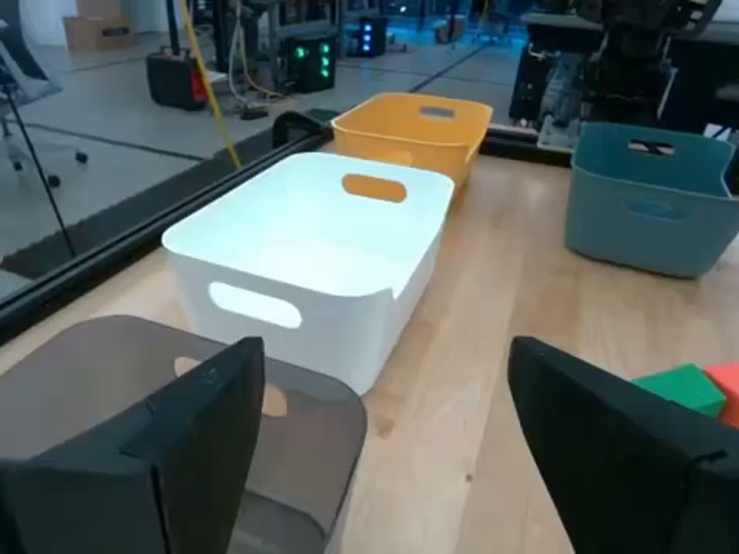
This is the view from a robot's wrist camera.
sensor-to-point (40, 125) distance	340.3 cm.
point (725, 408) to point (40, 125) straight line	418.7 cm.
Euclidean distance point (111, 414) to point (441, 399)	17.9 cm.
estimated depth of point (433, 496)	24.1 cm.
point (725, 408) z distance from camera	28.2 cm.
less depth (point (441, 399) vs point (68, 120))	Point (441, 399).
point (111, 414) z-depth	20.4 cm.
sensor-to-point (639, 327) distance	37.6 cm.
